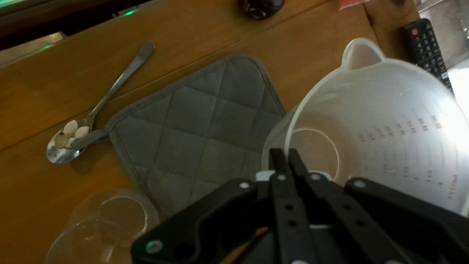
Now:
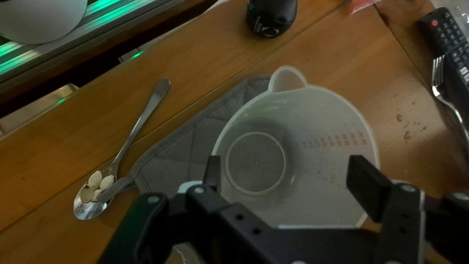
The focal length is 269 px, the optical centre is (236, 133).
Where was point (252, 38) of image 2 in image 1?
[240, 17]
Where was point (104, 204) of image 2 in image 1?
[77, 152]
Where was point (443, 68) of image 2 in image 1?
hidden
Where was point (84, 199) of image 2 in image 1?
[58, 145]
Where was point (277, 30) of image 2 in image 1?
[264, 14]
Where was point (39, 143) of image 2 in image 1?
[20, 85]
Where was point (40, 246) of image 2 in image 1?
[11, 181]
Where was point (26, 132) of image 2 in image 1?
[8, 73]
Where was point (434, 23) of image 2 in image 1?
[414, 32]
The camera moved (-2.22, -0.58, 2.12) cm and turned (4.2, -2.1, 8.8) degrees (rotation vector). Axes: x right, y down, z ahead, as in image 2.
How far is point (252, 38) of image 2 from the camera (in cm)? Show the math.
Match in image 1: (240, 17)
Lens distortion: small
With the camera's turn undone = (240, 17) rotated by (-4.2, 2.1, -8.8) degrees = (234, 40)
Shift in x = 234 - 252 = -18 px
Pixels from centre = 234 - 236 = -2 px
Depth = (focal length × move right - pixels from centre × move ahead) / shift = (269 × (-2.22) - (-2) × 2.12) / (-18) = (-597.18 - (-4.24)) / (-18) = -592.94 / (-18) = 32.9 cm
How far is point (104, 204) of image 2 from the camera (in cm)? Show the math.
Match in image 1: (77, 152)
Lens distortion: small
With the camera's turn undone = (77, 152) rotated by (-4.2, 2.1, -8.8) degrees = (95, 195)
Shift in x = 95 - 104 = -9 px, too small to triangulate
Estimated depth ≈ 28.0 cm
